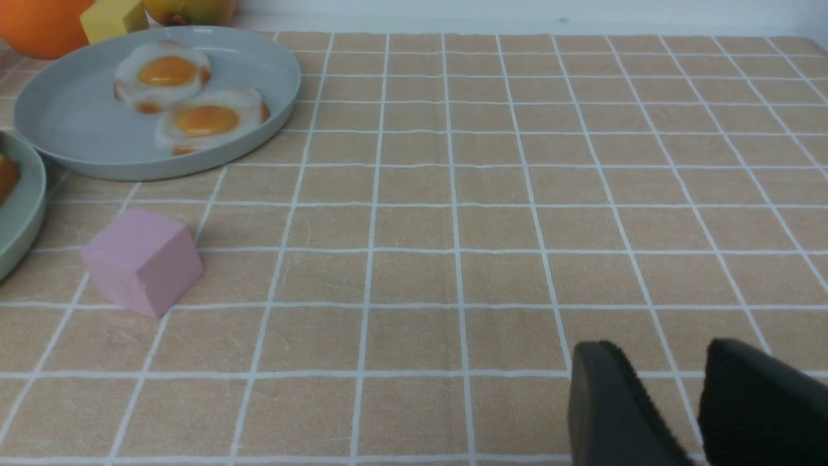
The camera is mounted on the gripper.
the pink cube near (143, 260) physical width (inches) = 2.1
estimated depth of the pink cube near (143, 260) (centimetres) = 26.5
